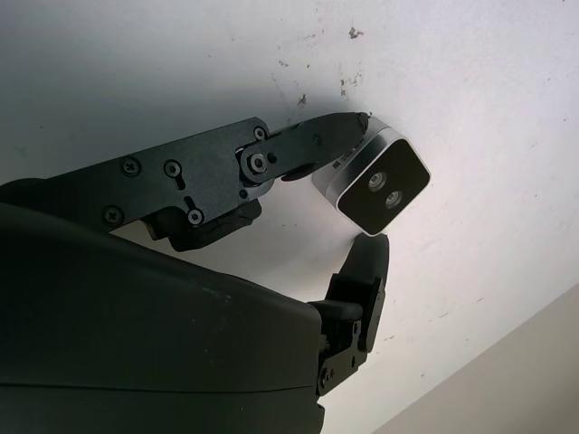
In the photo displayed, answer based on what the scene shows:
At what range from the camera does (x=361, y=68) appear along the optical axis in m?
0.136

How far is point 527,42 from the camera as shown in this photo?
0.161 m

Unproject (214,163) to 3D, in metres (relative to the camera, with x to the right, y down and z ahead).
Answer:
(-0.020, -0.013, 0.085)

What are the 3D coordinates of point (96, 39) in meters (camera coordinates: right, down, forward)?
(-0.057, -0.051, 0.100)

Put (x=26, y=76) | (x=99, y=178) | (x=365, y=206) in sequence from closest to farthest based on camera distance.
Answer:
(x=99, y=178) < (x=26, y=76) < (x=365, y=206)

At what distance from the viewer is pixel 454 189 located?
194 mm

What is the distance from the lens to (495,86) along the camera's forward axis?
6.58 inches

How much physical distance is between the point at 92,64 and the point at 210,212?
6.1 centimetres

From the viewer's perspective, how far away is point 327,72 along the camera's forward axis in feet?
0.431

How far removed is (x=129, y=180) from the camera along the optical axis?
0.073m

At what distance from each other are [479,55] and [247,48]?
0.105 meters

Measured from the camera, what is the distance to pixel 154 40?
106 mm

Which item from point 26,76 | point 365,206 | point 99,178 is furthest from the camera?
point 365,206

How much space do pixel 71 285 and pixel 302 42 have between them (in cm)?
10.7

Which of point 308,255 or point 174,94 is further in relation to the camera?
point 308,255

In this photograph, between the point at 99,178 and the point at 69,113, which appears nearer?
the point at 99,178

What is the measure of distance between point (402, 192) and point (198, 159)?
92 millimetres

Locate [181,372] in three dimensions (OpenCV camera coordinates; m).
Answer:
(-0.020, 0.027, 0.061)

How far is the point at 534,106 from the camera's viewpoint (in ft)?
0.606

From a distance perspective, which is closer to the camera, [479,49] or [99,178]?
[99,178]

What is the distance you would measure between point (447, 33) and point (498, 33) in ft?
0.095

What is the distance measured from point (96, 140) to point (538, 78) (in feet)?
0.657

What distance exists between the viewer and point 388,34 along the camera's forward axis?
0.133 metres
